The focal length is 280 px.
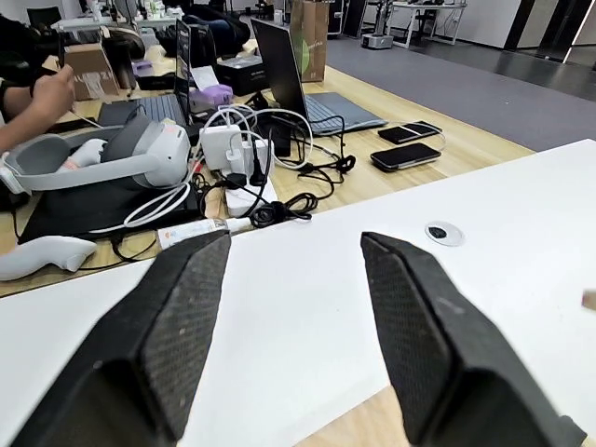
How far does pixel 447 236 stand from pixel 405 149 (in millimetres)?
313

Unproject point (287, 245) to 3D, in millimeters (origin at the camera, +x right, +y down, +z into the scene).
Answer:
(-14, 23, 441)

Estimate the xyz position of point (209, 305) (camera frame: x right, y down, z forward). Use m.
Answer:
(-0.026, 0.022, 0.083)

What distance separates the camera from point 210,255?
0.084m

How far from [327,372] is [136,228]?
37.2 cm

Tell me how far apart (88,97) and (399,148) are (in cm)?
108.4

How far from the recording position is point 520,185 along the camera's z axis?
0.577 m

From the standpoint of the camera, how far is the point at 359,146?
74.2cm

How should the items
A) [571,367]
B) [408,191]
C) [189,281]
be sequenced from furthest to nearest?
[408,191] > [571,367] > [189,281]

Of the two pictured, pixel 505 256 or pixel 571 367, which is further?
pixel 505 256

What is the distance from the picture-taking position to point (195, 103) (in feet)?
2.951

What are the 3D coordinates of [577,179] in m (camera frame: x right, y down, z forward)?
(0.603, -0.110, 0.599)

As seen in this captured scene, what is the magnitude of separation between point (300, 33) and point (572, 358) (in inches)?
51.36

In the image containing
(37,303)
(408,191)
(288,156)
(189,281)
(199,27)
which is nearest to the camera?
(189,281)

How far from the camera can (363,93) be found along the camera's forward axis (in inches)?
43.27

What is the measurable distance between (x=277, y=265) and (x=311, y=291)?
0.220 ft

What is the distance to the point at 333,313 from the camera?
0.350m

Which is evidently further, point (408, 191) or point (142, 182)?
point (408, 191)

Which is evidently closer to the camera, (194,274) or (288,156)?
(194,274)

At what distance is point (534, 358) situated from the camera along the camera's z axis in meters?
0.307

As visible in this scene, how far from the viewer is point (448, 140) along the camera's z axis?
2.515 feet

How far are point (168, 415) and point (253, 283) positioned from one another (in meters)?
0.326

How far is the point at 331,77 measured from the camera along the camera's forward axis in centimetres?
129.2
